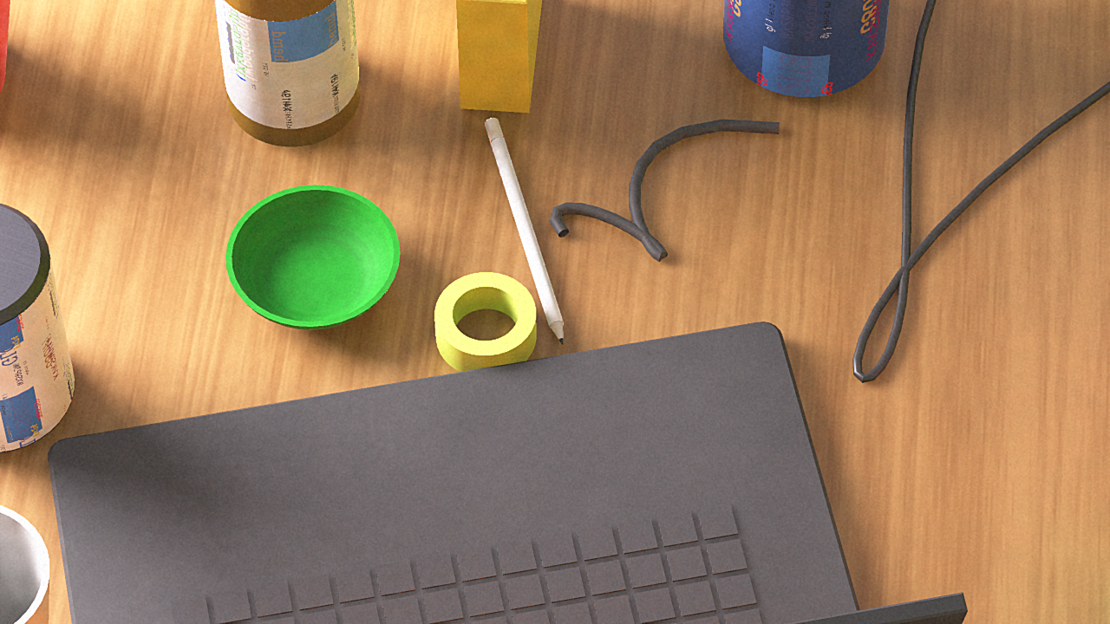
How far from the camera would you say the pen at pixel x=525, y=227 is, in meters? Roughly is fine. Tell me briefly.
The camera is separated from the pen at pixel x=525, y=227 by 1.9 m.
distance camera the spot at x=373, y=463
[meters] Roughly is fine. Tell me briefly.
Seen from the camera, the spot at x=373, y=463 lies at a depth of 1.8 m.
depth from camera for the bowl at pixel x=312, y=256
[meters] Roughly is fine. Tell me briefly.
The distance between the lens and the bowl at pixel x=312, y=256 is 1.9 m.
depth of the spot at x=231, y=232
[meters] Roughly is fine. Tell me briefly.
Relative to the camera, the spot at x=231, y=232 sits at a depth of 1.9 m.
depth of the spot at x=123, y=491
[meters] Roughly is fine. Tell me briefly.
The z-distance from the camera to the spot at x=123, y=491 is 1.8 m.
